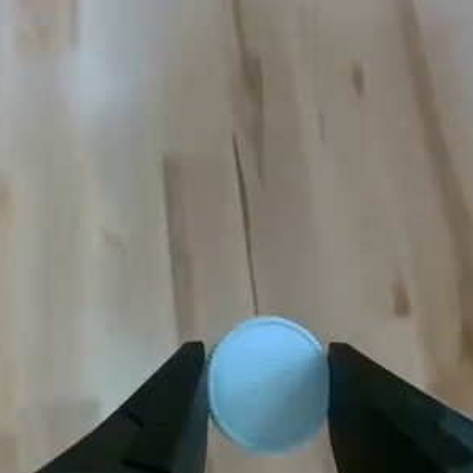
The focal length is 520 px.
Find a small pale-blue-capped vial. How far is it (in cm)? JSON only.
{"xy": [266, 363], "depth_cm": 10.2}
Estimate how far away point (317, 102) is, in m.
0.32
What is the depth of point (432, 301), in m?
0.29
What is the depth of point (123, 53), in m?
0.33
